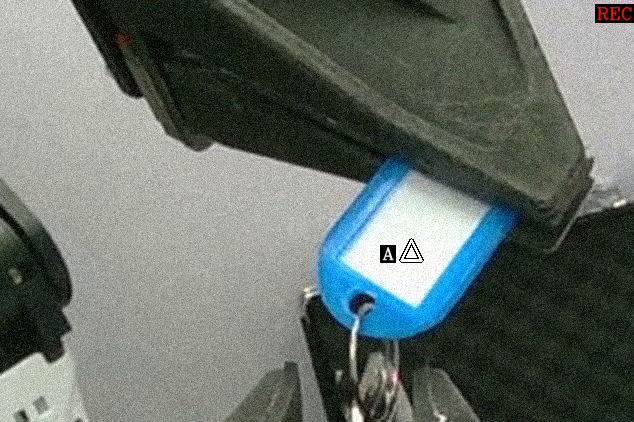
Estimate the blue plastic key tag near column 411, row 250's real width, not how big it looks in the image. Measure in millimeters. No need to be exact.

22 mm

